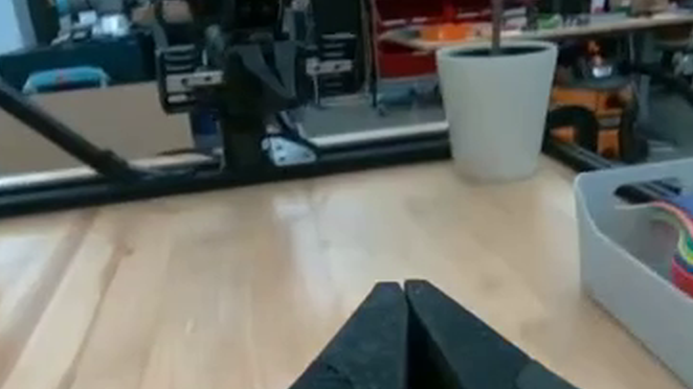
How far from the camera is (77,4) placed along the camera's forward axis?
2420 mm

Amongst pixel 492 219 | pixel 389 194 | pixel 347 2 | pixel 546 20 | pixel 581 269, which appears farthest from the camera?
pixel 347 2

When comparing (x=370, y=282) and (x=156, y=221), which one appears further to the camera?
(x=156, y=221)

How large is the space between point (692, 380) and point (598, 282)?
0.098 meters

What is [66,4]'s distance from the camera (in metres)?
2.416

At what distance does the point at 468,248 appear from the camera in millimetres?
544

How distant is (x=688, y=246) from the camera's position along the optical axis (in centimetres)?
37.0

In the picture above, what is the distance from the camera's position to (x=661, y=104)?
357.0 centimetres

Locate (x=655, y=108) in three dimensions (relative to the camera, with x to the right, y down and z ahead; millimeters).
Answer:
(1778, -494, 3583)

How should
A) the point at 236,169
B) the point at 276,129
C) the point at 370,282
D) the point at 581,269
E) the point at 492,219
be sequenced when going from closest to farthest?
the point at 581,269
the point at 370,282
the point at 492,219
the point at 236,169
the point at 276,129

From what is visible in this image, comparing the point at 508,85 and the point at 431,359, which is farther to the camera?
the point at 508,85

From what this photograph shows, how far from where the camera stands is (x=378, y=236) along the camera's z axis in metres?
0.581

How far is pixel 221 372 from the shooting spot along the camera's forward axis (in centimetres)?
40.1

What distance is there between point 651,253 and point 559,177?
9.28 inches

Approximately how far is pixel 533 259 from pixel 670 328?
0.550 feet

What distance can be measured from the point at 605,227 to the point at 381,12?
12.438ft

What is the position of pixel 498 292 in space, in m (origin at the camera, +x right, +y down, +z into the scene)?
(0.115, 0.074, 0.470)

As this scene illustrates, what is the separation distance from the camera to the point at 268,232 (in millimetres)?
610

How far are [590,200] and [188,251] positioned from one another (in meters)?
0.353

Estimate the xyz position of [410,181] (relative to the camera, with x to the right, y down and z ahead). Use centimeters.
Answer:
(7.4, -1.5, 71.7)

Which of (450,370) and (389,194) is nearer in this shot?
(450,370)

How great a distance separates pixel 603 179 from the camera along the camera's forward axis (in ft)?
1.484

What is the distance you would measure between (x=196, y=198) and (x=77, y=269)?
18.3cm
